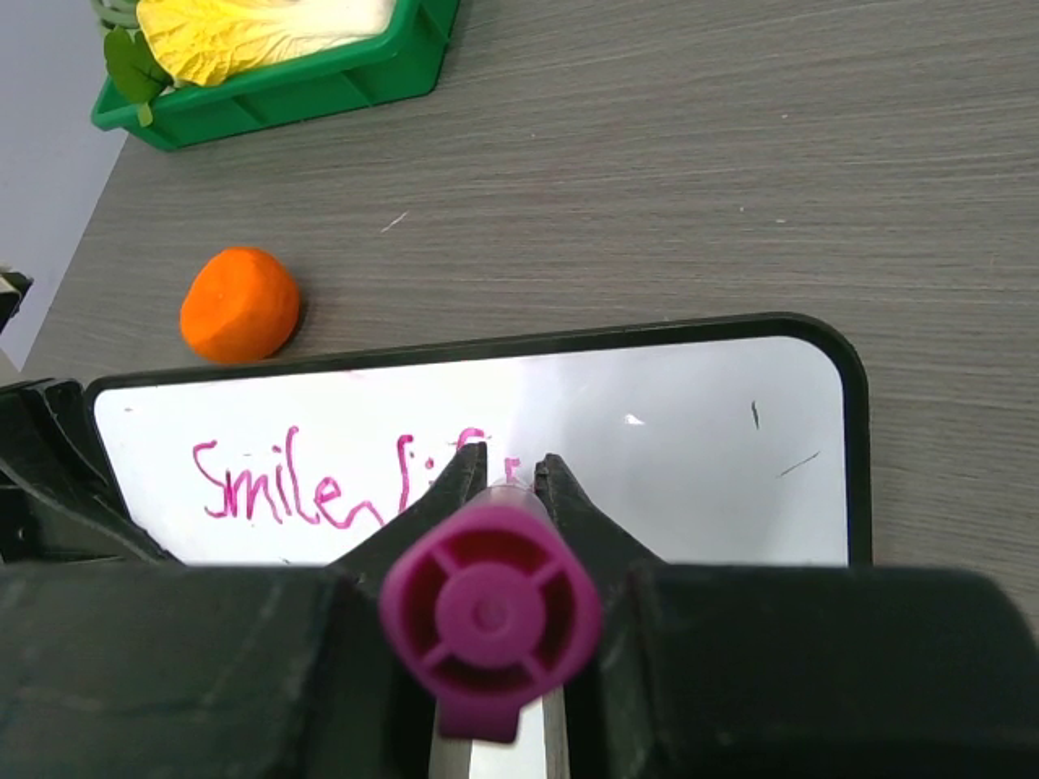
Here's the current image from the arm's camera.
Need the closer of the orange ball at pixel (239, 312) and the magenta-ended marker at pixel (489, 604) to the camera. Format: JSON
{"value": "magenta-ended marker"}
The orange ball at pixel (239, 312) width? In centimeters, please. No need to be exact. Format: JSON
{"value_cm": 8}
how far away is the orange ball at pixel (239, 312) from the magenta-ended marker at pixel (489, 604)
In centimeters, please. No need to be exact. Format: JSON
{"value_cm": 41}
